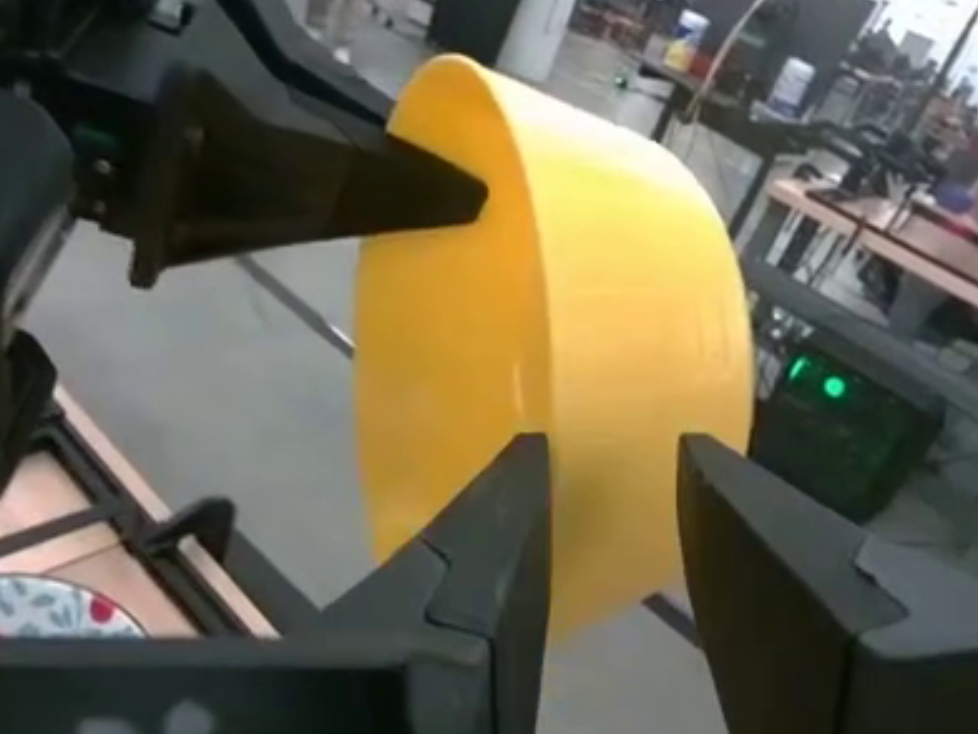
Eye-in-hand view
Give the pixel coordinates of the held bowl. -> column 571, row 368
